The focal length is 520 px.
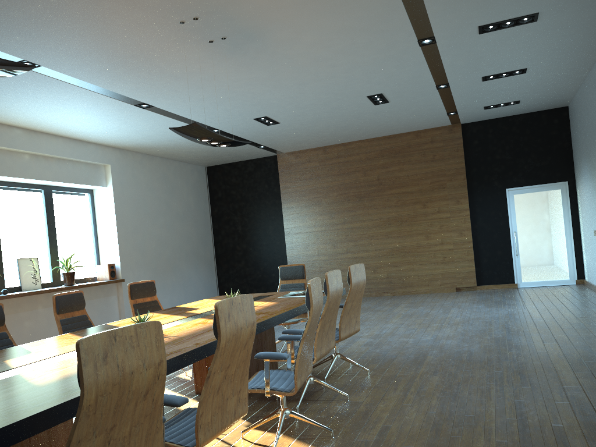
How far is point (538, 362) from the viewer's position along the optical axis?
5.03m

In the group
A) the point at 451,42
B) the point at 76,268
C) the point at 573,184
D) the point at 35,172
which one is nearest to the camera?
the point at 451,42

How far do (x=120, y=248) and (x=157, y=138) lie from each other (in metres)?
2.33

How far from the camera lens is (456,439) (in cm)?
337

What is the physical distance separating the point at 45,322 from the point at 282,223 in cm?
613

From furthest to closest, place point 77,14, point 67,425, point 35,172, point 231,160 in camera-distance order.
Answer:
point 231,160
point 35,172
point 77,14
point 67,425

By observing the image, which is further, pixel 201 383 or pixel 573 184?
pixel 573 184

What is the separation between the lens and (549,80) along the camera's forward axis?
860 cm

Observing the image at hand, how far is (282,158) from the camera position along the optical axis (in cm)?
1288

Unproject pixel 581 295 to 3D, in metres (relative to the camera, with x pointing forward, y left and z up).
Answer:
(9.18, -5.05, -0.86)

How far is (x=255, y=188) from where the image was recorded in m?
13.3

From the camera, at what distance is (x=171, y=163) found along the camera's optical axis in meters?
12.3

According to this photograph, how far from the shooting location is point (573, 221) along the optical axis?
10.7 m

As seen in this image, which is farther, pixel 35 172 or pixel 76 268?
pixel 76 268

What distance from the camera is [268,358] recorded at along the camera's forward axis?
11.0 ft

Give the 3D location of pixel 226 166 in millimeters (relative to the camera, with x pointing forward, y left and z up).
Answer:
(13550, 1874, 2133)

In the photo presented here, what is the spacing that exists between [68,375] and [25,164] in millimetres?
7023

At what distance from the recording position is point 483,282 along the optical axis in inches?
449

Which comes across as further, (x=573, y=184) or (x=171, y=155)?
(x=171, y=155)

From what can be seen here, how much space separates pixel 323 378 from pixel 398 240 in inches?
282

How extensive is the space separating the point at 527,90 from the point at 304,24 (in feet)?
17.7

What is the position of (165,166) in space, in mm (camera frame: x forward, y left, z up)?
(12068, 3099, 1886)

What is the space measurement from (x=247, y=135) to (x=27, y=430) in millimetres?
9008
